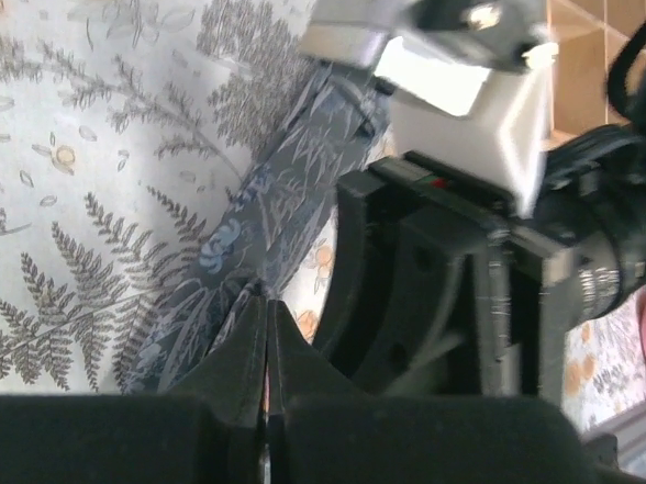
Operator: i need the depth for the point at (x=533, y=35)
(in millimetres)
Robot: 113
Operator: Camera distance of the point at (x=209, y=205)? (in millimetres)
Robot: 242
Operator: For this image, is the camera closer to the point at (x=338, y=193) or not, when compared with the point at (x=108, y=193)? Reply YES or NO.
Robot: YES.
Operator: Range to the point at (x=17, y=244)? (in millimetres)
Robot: 183
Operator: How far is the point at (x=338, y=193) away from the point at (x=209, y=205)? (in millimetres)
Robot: 102
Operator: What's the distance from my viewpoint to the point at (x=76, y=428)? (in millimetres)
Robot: 30
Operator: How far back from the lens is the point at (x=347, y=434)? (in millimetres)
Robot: 32
